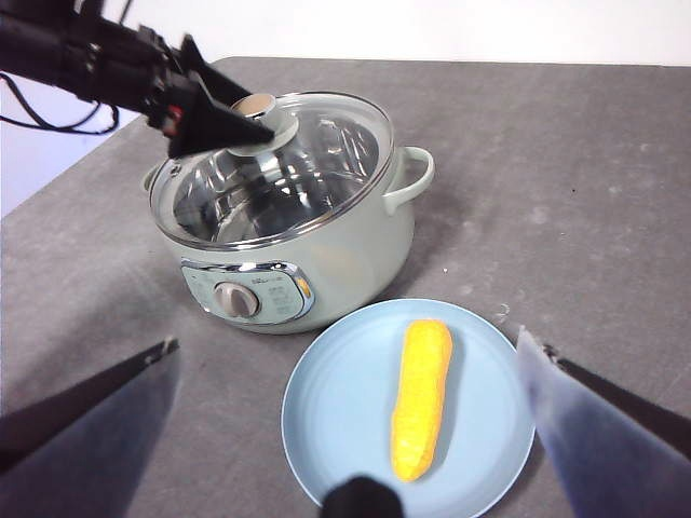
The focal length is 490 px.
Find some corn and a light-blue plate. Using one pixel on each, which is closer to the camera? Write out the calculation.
Corn: at (416, 420), depth: about 36.4 cm
Light-blue plate: at (339, 399), depth: about 41.6 cm
Depths: 36.4 < 41.6
Closer to the camera: corn
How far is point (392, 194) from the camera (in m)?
0.412
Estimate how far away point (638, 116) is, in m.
0.595
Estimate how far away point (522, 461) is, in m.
0.335
